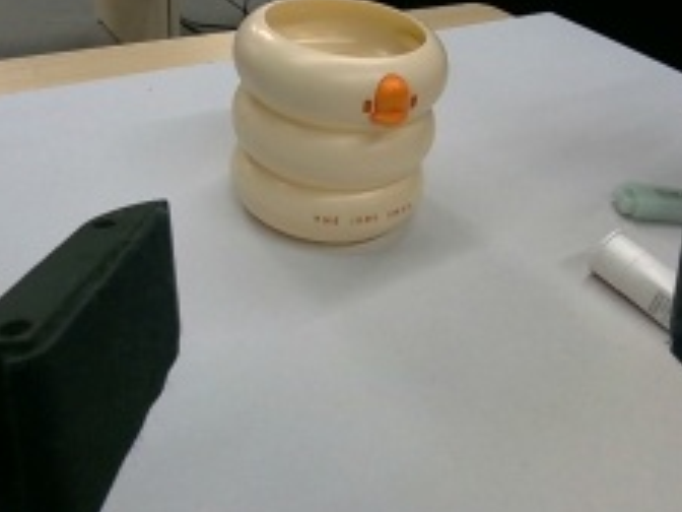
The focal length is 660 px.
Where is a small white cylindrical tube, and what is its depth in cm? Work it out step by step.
Pixel: (631, 272)
Endpoints: (625, 297), (654, 259)
Size in the image = sqrt((654 - 625)**2 + (297 - 259)**2) = 48 px
Physical size ~ 2.3 cm
Distance from the camera = focal length * physical size / size in the image = 660 * 2.3 / 48 = 31.6 cm
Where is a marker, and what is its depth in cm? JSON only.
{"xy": [646, 202], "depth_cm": 38.5}
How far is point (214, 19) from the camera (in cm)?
222.2
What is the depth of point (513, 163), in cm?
42.7
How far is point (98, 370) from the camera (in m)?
0.072
